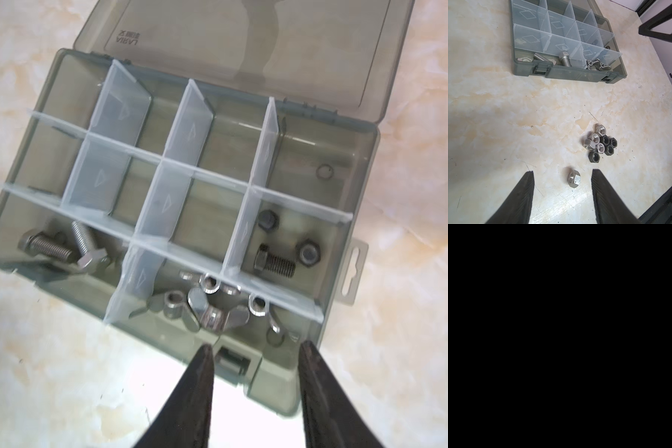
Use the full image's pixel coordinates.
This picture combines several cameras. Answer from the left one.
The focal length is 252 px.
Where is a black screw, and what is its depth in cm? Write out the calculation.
Position in the image: (275, 264)
Endpoints: (256, 255), (295, 268)
Apparent size = sqrt((295 - 256)^2 + (268 - 255)^2) = 41 px
Physical size ≈ 3.4 cm
Distance from the camera = focal length * physical size / apparent size = 252 * 3.4 / 41 = 20.9 cm
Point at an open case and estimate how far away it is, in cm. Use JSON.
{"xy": [267, 388], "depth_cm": 18.1}
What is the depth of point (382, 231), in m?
0.213
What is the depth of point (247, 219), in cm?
19.7
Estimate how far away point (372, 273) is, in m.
0.210
